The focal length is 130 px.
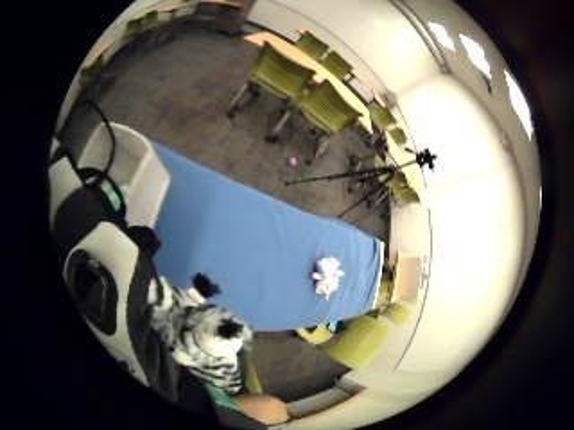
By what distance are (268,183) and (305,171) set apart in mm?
490

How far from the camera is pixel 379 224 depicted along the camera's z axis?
2110 mm

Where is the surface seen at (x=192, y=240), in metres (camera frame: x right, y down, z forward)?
(-0.262, 0.091, 0.304)

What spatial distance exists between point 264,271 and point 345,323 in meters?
1.118

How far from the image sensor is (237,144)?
46.57 inches

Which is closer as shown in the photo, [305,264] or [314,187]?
[305,264]

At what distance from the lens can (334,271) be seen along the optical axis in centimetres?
46.8

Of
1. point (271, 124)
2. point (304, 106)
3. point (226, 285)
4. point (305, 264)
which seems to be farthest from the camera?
point (271, 124)

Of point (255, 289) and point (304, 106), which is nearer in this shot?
point (255, 289)

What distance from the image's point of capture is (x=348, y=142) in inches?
82.47

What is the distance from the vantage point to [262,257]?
0.401m

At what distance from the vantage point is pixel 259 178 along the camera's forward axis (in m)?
1.229

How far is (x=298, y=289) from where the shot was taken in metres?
0.447

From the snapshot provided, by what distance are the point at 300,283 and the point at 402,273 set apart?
121.7cm

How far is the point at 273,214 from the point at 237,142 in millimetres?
1092

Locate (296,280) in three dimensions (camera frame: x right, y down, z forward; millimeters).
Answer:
(20, 264, 449)

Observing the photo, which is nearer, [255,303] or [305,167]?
[255,303]

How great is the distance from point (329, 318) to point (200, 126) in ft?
5.758

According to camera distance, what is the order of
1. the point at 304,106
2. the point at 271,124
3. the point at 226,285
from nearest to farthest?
the point at 226,285 → the point at 304,106 → the point at 271,124

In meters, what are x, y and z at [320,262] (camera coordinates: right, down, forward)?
(0.110, 0.212, 0.487)

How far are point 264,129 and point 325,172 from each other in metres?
0.892

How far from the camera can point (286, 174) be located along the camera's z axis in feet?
4.505

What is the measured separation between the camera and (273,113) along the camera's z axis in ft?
4.793
